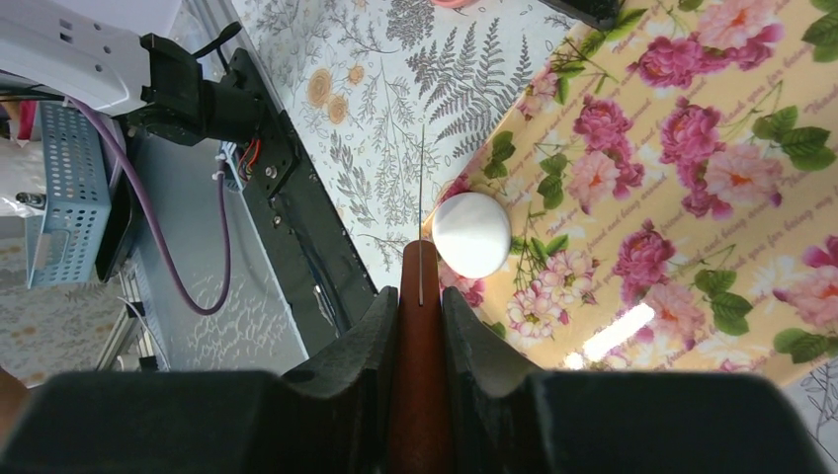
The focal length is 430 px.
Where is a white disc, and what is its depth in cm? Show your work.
Location: (472, 234)
Edge pixels: (454, 196), (492, 271)
Apparent size = sqrt((492 - 454)^2 + (271 - 196)^2) = 84 px
Real size: about 6.2 cm
Distance = focal length * real size / apparent size = 430 * 6.2 / 84 = 31.7 cm
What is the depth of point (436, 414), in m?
0.097
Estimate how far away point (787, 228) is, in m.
0.209
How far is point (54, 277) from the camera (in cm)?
72.4
